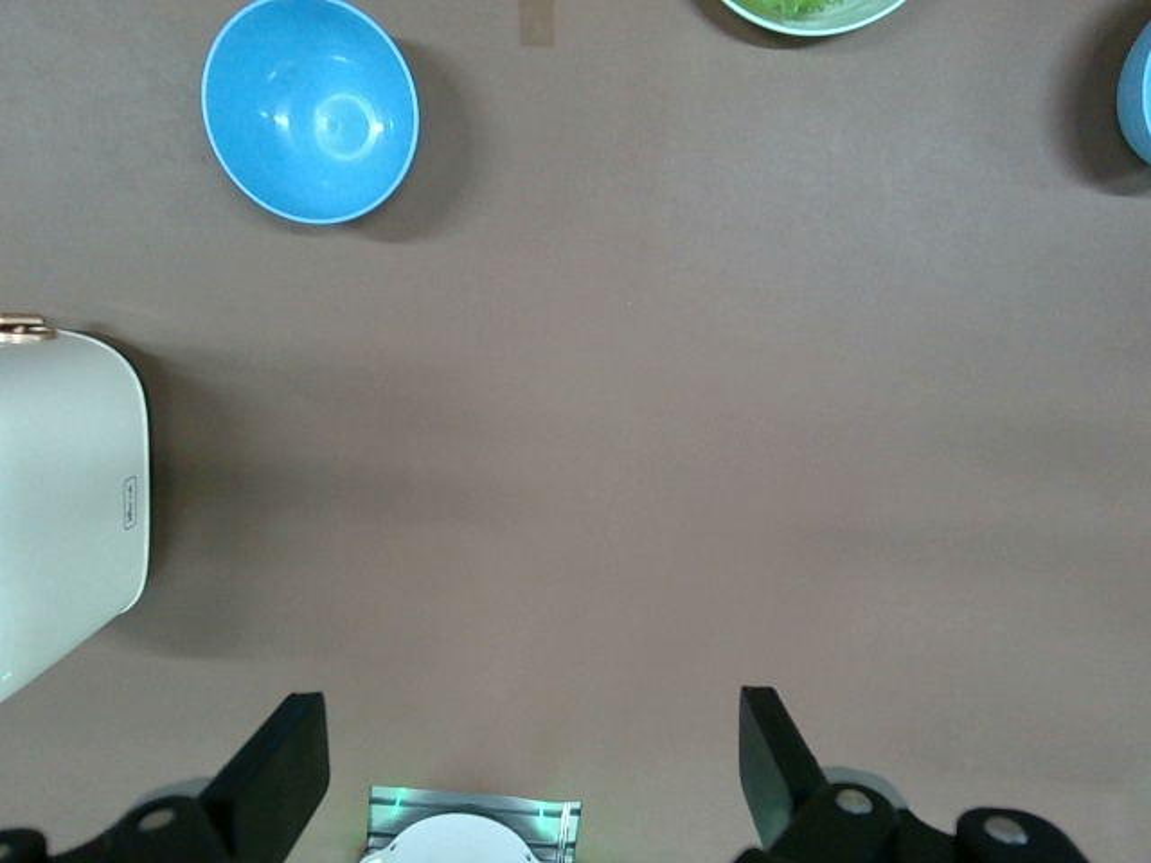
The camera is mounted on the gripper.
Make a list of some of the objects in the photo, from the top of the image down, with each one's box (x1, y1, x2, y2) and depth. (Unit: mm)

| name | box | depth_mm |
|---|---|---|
| blue bowl | [201, 0, 419, 225] | 473 |
| white toaster | [0, 313, 149, 701] | 449 |

